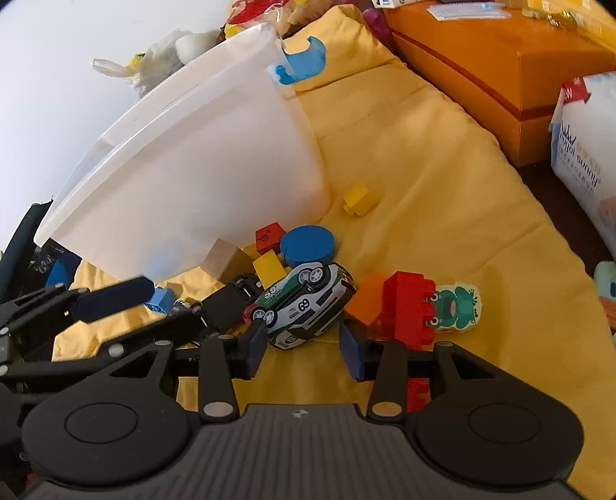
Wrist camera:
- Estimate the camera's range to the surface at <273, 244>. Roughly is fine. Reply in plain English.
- The distance between the lens and the surface at <273, 244> is 8 inches.
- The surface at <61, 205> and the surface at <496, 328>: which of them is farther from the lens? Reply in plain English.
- Comparing how far the surface at <61, 205> and the surface at <496, 328> are from the camera, the farther is the surface at <61, 205>.
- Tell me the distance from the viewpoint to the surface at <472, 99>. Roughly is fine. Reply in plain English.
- Relative to the camera, the surface at <472, 99> sits at a depth of 8 inches.
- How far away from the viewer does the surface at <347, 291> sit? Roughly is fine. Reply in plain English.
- The distance between the lens and the surface at <347, 291> is 6 inches.
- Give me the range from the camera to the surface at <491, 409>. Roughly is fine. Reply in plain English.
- Seen from the camera, the surface at <491, 409> lies at a depth of 2 inches.
